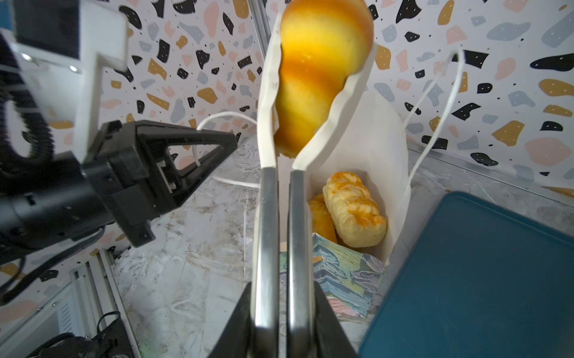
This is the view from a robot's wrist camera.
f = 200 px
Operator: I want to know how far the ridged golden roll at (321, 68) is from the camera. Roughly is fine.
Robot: 0.09 m
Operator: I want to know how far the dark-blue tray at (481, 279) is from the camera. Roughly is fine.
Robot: 0.33 m
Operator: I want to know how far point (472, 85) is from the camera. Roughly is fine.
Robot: 0.39 m
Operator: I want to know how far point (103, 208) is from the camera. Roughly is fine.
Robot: 0.14 m
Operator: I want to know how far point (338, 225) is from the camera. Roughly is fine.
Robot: 0.26 m
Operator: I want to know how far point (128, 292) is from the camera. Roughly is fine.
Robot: 0.47 m
